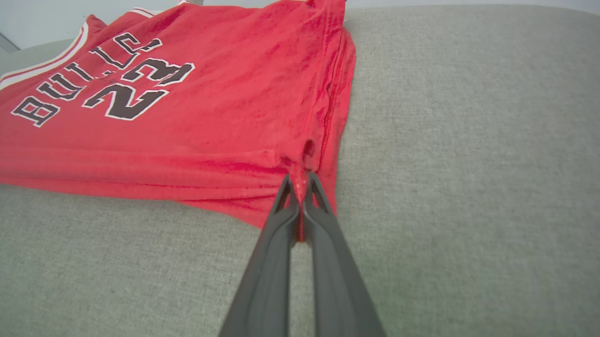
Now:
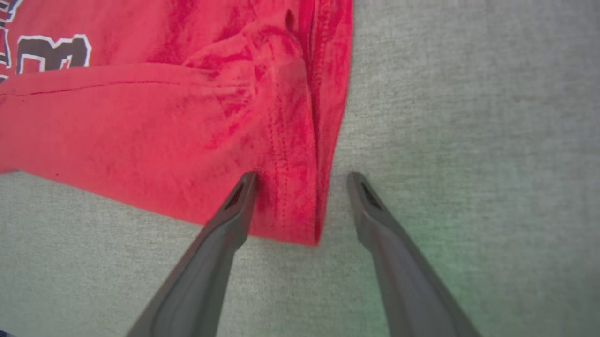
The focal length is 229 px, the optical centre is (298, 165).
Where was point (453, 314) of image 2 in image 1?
on the gripper
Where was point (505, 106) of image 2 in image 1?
[443, 324]
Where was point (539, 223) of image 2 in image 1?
out of view
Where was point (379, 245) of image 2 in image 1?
on the gripper
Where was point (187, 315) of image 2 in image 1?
on the gripper
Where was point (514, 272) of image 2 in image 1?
out of view
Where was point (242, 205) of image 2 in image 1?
on the gripper
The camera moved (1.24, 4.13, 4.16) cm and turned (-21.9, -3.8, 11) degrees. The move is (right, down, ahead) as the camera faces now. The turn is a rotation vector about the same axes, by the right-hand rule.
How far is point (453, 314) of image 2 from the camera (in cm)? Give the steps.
Same point in image 1: it moves with the camera, so can't triangulate
Depth ≈ 5.2 cm
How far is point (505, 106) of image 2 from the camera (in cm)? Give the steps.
Same point in image 1: (443, 324)
Lens distortion: too large to triangulate
Depth ≈ 8.4 cm
